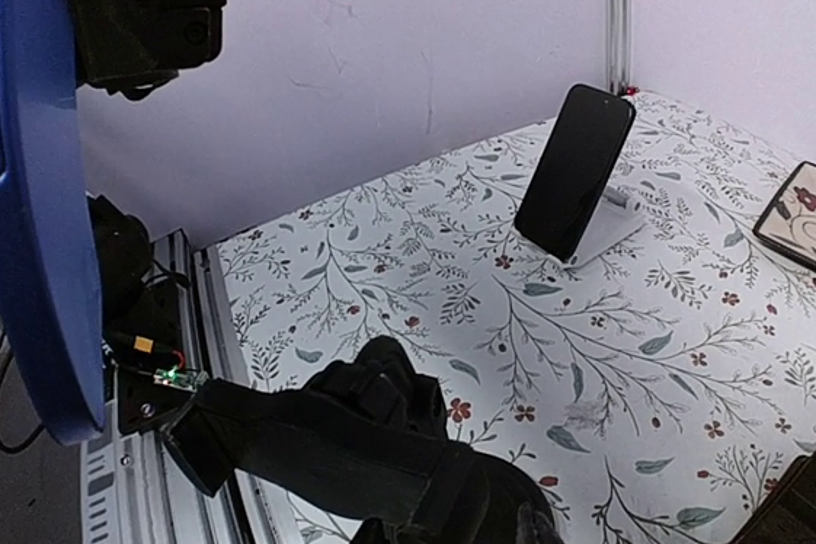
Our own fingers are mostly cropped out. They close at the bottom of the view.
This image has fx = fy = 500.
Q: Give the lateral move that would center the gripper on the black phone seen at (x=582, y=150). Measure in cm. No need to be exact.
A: right: 11 cm
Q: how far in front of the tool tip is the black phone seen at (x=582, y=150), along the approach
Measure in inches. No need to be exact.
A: 13 in
